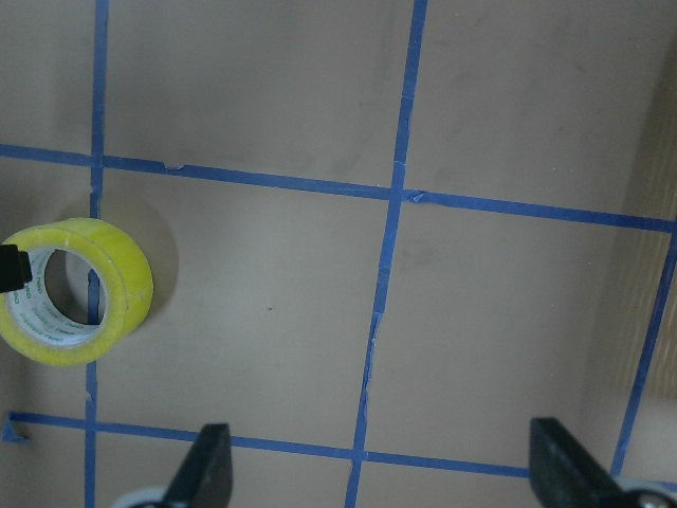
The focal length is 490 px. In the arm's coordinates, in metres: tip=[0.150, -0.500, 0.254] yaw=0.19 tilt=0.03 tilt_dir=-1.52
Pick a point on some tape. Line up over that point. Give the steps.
Tape: pixel (34, 327)
Spot straight below the gripper: (358, 284)
Offset right in the picture ≈ -0.260 m
Offset up in the picture ≈ -0.022 m
Picture right, in the arm's axes = (cos(yaw), sin(yaw)) = (cos(0.19), sin(0.19)) = (0.982, 0.189)
Picture up, in the arm's axes = (-sin(yaw), cos(yaw)) = (-0.189, 0.982)
Move = offset right × picture right + offset up × picture up = -0.260 × (0.982, 0.189) + (-0.022) × (-0.189, 0.982) = (-0.251, -0.071) m
Target = tip + move = (0.150, -0.500) + (-0.251, -0.071) = (-0.101, -0.571) m
Distance to move = √((-0.251)² + (-0.071)²) = 0.261 m
Lined up before the move (within 0.02 m)? 0.261 ≥ 0.02, so no
